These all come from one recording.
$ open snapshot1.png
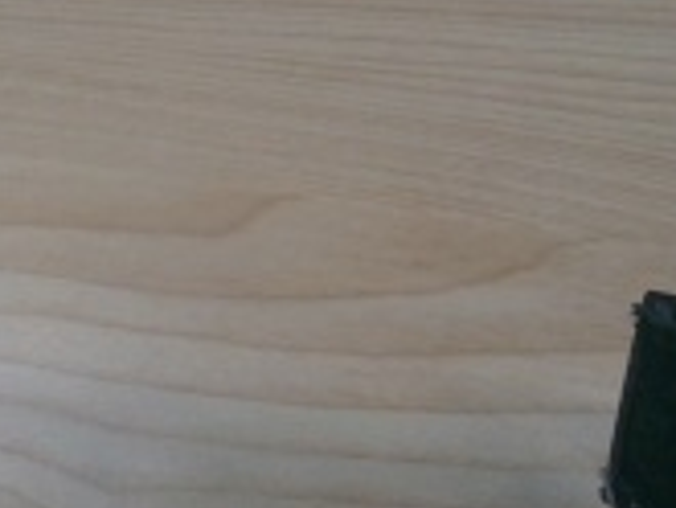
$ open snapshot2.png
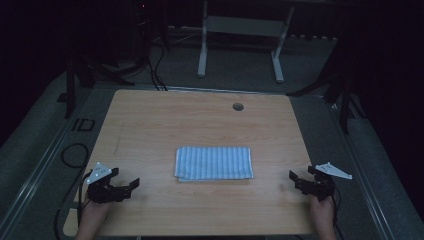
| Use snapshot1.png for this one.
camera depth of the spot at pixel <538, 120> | 192 millimeters. |
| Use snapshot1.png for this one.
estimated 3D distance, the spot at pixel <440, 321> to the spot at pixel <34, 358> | 70 millimeters. |
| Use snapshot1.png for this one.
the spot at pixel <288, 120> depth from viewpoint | 190 millimeters. |
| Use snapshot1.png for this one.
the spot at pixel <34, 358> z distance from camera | 148 millimeters. |
